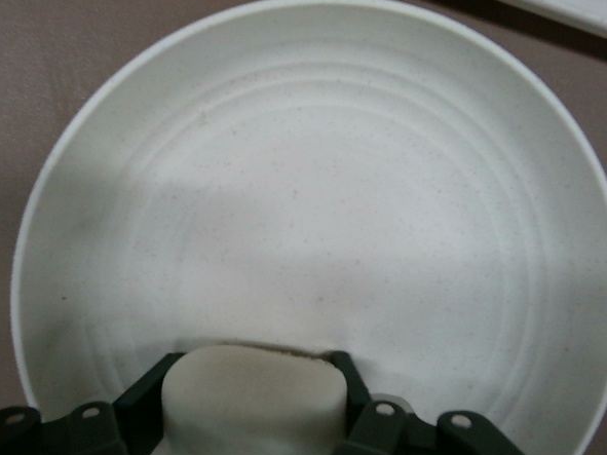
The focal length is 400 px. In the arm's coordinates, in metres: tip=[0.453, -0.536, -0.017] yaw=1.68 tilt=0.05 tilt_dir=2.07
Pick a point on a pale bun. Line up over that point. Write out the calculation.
Pale bun: at (253, 400)
Spot straight below the gripper: (256, 384)
Gap right in the image ≈ 0.001 m
Gap up in the image ≈ 0.016 m, after correcting for the viewing angle (in raw pixels, the point is below the landing spot)
Image right, in the arm's axes = (cos(yaw), sin(yaw)) = (cos(1.68), sin(1.68)) = (-0.109, 0.994)
Image up, in the arm's axes = (-sin(yaw), cos(yaw)) = (-0.994, -0.109)
Move = gap right × image right + gap up × image up = 0.001 × (-0.109, 0.994) + 0.016 × (-0.994, -0.109) = (-0.016, -0.001) m
Goal = tip + move = (0.453, -0.536) + (-0.016, -0.001) = (0.437, -0.537) m
Length of the move = √((-0.016)² + (-0.001)²) = 0.016 m
Lined up before moving (within 0.02 m)? 0.016 < 0.02, so yes
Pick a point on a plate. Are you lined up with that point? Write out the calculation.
Plate: at (309, 189)
Spot straight below the gripper: (256, 384)
Gap right in the image ≈ 0.022 m
Gap up in the image ≈ 0.079 m
Image right, in the arm's axes = (cos(yaw), sin(yaw)) = (cos(1.68), sin(1.68)) = (-0.109, 0.994)
Image up, in the arm's axes = (-sin(yaw), cos(yaw)) = (-0.994, -0.109)
Move = gap right × image right + gap up × image up = 0.022 × (-0.109, 0.994) + 0.079 × (-0.994, -0.109) = (-0.081, 0.013) m
Goal = tip + move = (0.453, -0.536) + (-0.081, 0.013) = (0.372, -0.523) m
Length of the move = √((-0.081)² + 0.013²) = 0.082 m
Lined up (within 0.02 m)? 0.082 ≥ 0.02, so no
